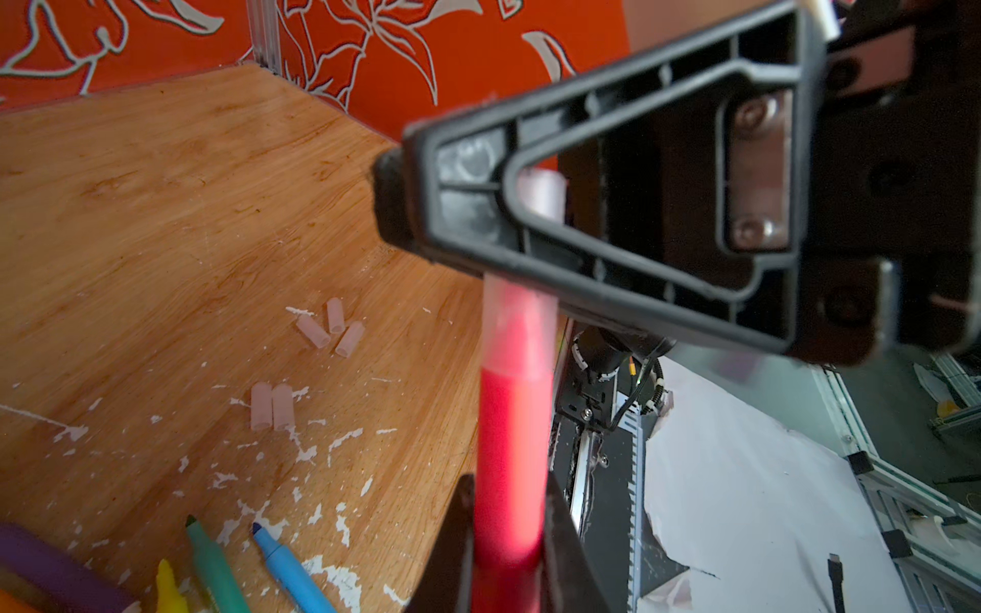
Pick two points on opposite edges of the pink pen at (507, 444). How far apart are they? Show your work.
True size: about 1.4 cm
Edges: (477, 443), (547, 446)
Size in pixels = sqrt((547 - 477)^2 + (446 - 443)^2) = 70 px
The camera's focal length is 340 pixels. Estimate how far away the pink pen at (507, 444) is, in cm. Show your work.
Distance = focal length * true size / size in pixels = 340 * 1.4 / 70 = 6.8 cm
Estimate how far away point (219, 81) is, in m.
0.578
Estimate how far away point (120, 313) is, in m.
0.313
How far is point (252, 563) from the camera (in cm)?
24.4
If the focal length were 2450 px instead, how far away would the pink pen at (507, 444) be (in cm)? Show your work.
Distance = focal length * true size / size in pixels = 2450 * 1.4 / 70 = 49.0 cm
